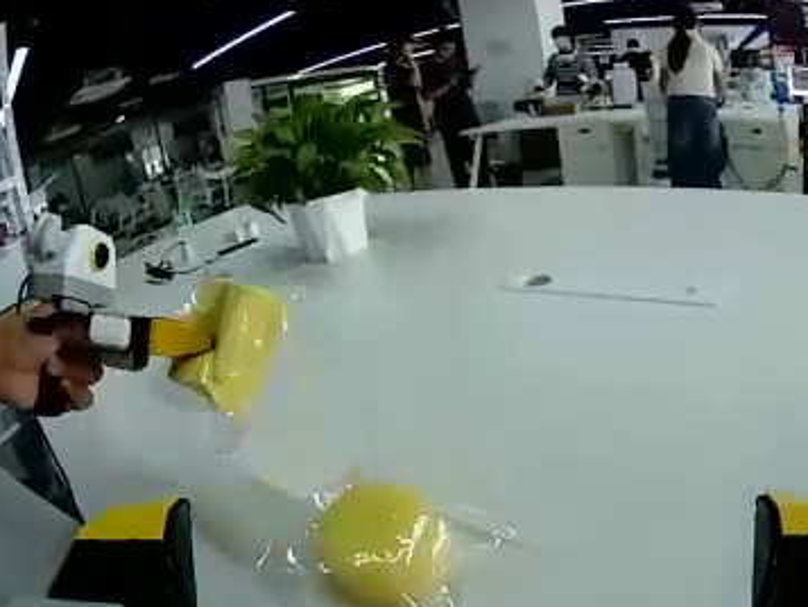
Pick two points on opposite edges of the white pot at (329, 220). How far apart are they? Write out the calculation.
True size ~ 14.1 cm
Opposite edges: (296, 238), (364, 220)
Size in the image = sqrt((364 - 296)**2 + (238 - 220)**2) = 70 px
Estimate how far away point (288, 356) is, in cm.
57.9
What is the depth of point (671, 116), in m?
2.478
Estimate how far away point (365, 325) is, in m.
0.636
